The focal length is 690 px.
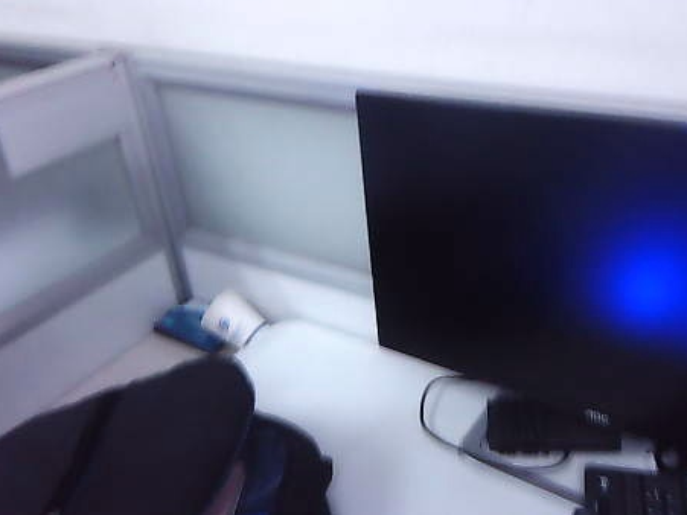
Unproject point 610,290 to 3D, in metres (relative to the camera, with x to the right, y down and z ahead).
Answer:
(0.250, 0.031, 0.636)

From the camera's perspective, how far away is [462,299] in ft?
2.45

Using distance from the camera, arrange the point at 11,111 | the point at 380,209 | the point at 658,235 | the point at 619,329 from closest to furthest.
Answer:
the point at 658,235 < the point at 619,329 < the point at 380,209 < the point at 11,111

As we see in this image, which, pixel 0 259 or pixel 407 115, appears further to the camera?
pixel 0 259

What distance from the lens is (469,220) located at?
0.69 meters

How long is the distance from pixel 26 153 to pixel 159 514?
0.53 meters

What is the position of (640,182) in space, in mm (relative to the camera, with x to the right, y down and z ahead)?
(252, -64, 573)

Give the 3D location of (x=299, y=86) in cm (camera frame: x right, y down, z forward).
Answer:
(-5.4, -21.3, 86.5)

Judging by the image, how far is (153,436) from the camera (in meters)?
0.68

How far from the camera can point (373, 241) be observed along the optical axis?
78.6cm

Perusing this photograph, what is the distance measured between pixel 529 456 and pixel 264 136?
1.763 ft

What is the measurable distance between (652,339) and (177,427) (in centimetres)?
45.8

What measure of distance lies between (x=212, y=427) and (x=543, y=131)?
0.41 m

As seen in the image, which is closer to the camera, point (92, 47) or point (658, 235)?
point (658, 235)

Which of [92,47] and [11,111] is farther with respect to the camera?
[92,47]

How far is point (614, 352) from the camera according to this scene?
664mm

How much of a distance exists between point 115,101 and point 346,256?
393 millimetres

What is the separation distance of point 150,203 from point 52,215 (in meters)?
0.15

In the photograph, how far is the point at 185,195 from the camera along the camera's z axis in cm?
111.7

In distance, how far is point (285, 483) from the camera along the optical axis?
0.68 meters

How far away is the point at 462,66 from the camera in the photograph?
76.2cm

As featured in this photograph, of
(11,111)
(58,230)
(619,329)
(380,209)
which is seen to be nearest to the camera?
(619,329)

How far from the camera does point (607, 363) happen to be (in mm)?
677
